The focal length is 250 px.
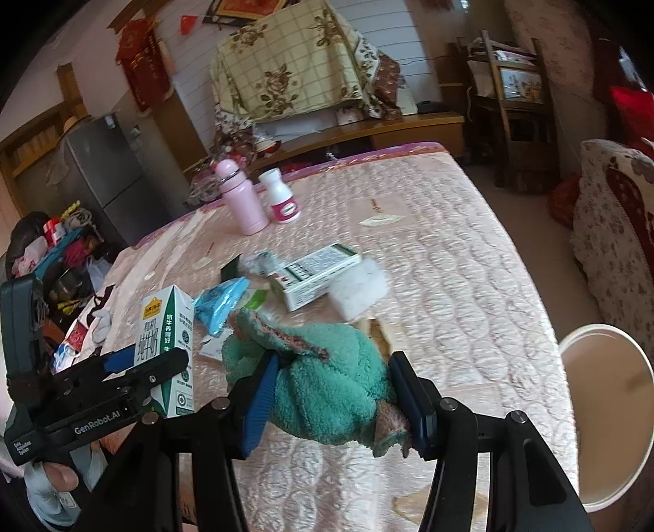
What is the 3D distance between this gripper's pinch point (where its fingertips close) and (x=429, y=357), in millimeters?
120

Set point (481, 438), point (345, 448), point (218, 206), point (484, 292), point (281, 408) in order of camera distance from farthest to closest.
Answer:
point (218, 206), point (484, 292), point (345, 448), point (281, 408), point (481, 438)

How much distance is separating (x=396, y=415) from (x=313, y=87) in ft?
5.455

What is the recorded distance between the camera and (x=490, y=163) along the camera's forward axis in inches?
50.31

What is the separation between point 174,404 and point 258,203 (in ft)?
1.400

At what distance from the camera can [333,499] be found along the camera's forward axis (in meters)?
0.144

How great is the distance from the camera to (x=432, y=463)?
14.3 centimetres

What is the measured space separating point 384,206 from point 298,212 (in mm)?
178

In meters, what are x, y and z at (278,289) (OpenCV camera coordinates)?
(-0.058, 0.002, 0.273)

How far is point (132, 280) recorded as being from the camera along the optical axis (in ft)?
1.927

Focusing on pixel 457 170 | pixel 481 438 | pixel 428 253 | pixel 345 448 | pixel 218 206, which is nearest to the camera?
pixel 481 438

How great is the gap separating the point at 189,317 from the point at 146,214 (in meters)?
2.024

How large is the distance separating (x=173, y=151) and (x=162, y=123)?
0.951ft

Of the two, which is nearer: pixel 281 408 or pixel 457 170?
pixel 281 408

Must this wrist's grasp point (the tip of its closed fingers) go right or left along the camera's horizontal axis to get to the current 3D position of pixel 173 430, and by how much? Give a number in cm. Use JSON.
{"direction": "left", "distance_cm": 5.4}

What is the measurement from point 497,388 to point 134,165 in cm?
236.6

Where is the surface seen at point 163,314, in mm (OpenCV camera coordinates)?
(-138, 22, 173)

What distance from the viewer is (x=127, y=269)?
74.6cm

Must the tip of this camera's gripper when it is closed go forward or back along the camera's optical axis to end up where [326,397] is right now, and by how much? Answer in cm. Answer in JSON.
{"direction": "back", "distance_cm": 4.1}

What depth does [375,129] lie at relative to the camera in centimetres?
117.1

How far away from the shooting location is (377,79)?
40.63 inches

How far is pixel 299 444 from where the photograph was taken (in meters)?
0.187

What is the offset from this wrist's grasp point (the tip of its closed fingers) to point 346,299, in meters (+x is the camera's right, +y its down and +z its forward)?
(0.014, -0.025, 0.114)

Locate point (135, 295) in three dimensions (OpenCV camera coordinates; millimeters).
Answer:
(-552, 20, 552)

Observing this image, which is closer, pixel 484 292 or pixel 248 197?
pixel 484 292

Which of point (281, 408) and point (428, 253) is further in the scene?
point (428, 253)

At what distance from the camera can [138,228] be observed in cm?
146.9
